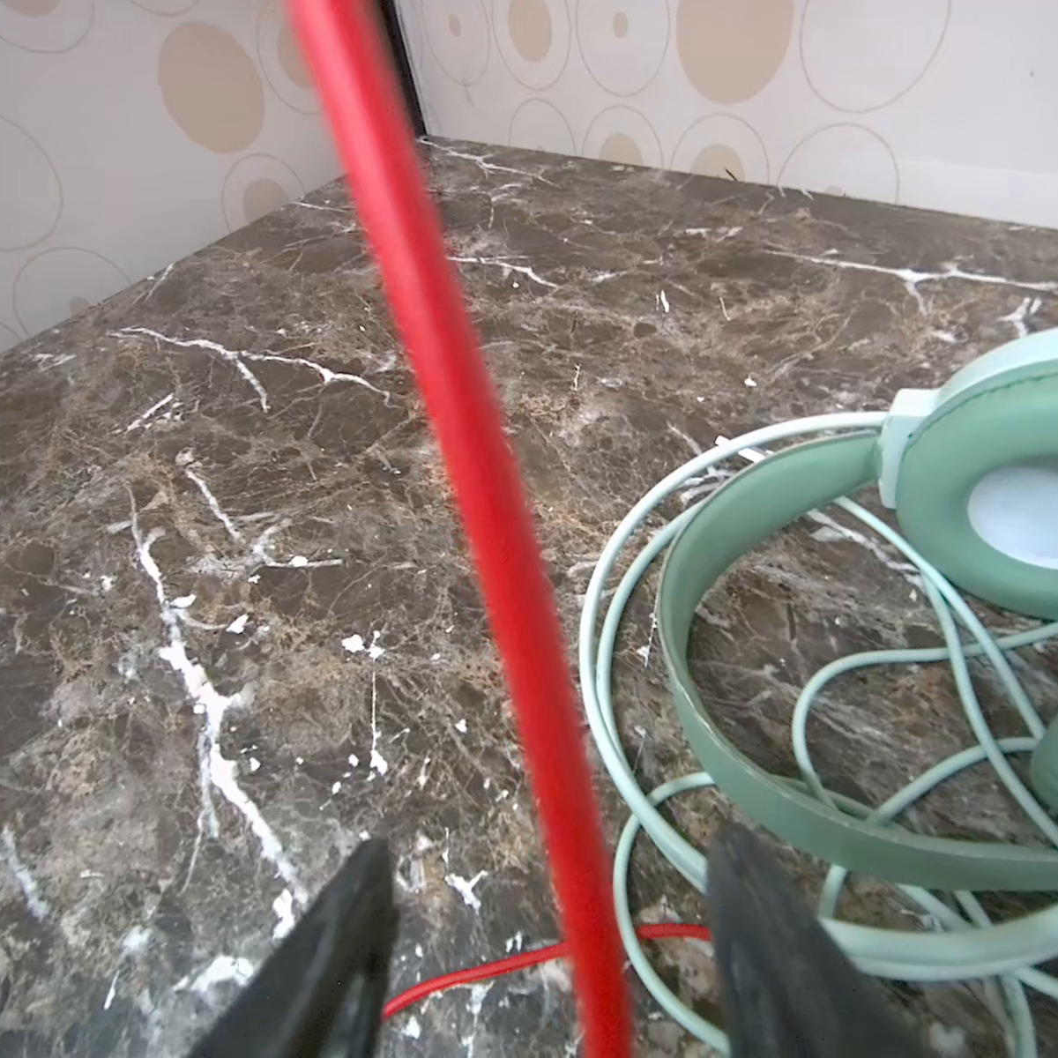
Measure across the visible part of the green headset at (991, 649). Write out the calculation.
Physical size ≈ 16.9 cm
Opposite edges: (991, 353), (991, 972)
Apparent size = 972 - 353 = 619 px
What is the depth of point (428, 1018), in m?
0.18
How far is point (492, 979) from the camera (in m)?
0.18
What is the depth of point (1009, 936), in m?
0.13
